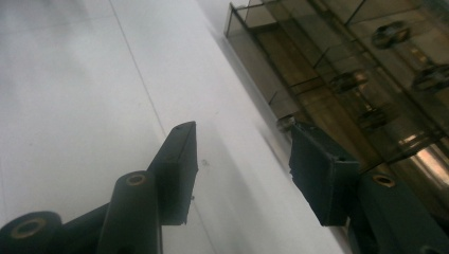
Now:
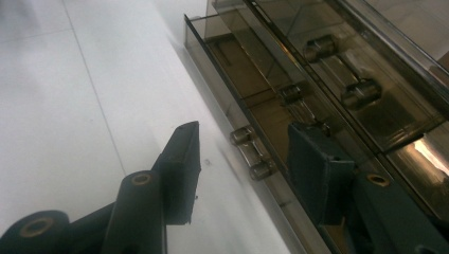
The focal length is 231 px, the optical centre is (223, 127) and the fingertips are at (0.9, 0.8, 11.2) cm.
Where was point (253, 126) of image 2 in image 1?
[304, 112]
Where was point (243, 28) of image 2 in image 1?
[288, 17]
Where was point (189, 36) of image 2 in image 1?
[231, 25]
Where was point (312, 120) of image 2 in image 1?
[367, 107]
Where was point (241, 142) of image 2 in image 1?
[288, 129]
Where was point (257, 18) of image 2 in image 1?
[313, 6]
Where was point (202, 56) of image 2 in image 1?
[245, 45]
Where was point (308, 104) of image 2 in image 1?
[365, 91]
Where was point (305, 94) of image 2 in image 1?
[362, 81]
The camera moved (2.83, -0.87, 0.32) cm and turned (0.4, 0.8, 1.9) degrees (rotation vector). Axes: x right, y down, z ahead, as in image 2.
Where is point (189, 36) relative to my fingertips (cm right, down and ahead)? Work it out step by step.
In image 1: (231, 25)
Lens distortion: small
With the camera's turn undone = (231, 25) rotated by (-0.4, -0.8, -1.9) degrees = (224, 27)
Parallax in x = 224 − 189 = 35 px
Pixels from centre = 224 − 223 = 1 px
Depth = (focal length × move right − pixels from centre × move ahead) ÷ parallax = (231 × 2.83 − 1 × 0.32) ÷ 35 = (653.73 − 0.32) ÷ 35 = 653.41 ÷ 35 = 18.7 cm
Right of the camera = (x − centre x) × depth ÷ focal length = (189 − 223) × 18.7 ÷ 231 = -2.8 cm
Down from the camera = (y − centre y) × depth ÷ focal length = (36 − 127) × 18.7 ÷ 231 = -7.4 cm
Offset = (right, down, depth) − fingertips = (-2.8, -7.4, 18.7) − (0.9, 0.8, 11.2) = (-3.7, -8.2, 7.5) cm
Would closing now pinch that exact spot? no
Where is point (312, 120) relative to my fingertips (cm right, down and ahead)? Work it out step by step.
In image 1: (367, 107)
Lens distortion: small
With the camera's turn undone = (367, 107) rotated by (-0.4, -0.8, -1.9) degrees = (362, 104)
Parallax in x = 362 − 312 = 50 px
Pixels from centre = 362 − 223 = 139 px
Depth = (focal length × move right − pixels from centre × move ahead) ÷ parallax = (231 × 2.83 − 139 × 0.32) ÷ 50 = (653.73 − 44.48) ÷ 50 = 609.25 ÷ 50 = 12.2 cm
Right of the camera = (x − centre x) × depth ÷ focal length = (312 − 223) × 12.2 ÷ 231 = 4.7 cm
Down from the camera = (y − centre y) × depth ÷ focal length = (120 − 127) × 12.2 ÷ 231 = -0.4 cm
Offset = (right, down, depth) − fingertips = (4.7, -0.4, 12.2) − (0.9, 0.8, 11.2) = (3.8, -1.2, 1.0) cm
Would closing now pinch that exact spot? maybe
